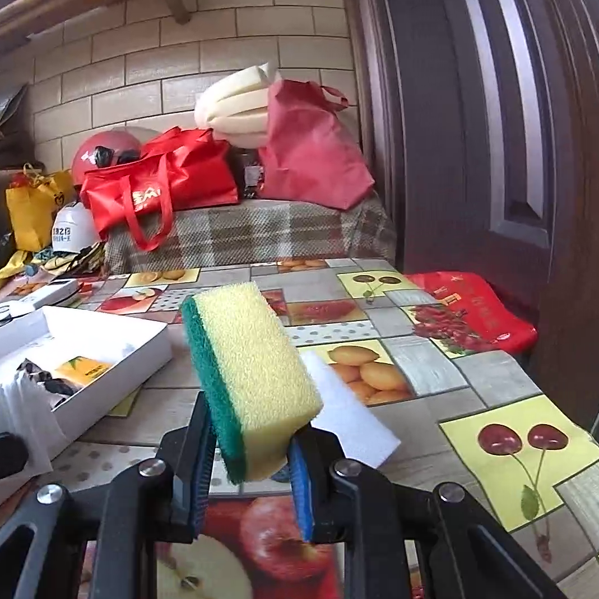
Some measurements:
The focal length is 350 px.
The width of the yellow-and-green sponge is 2.9 cm.
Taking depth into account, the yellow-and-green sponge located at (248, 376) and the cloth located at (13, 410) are 10.2 cm apart.
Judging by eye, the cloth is 11.5 cm from the camera.
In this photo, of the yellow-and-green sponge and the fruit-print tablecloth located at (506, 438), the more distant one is the fruit-print tablecloth.
